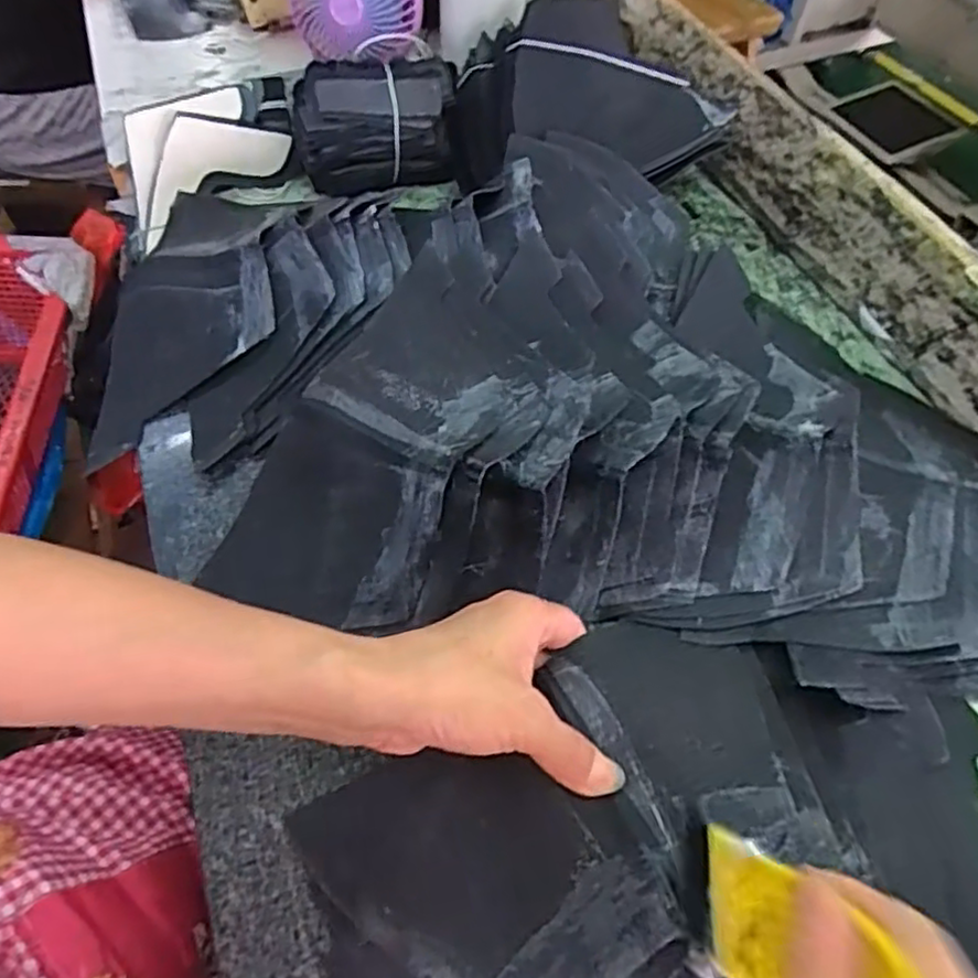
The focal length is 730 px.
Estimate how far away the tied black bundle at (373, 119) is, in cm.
65.3
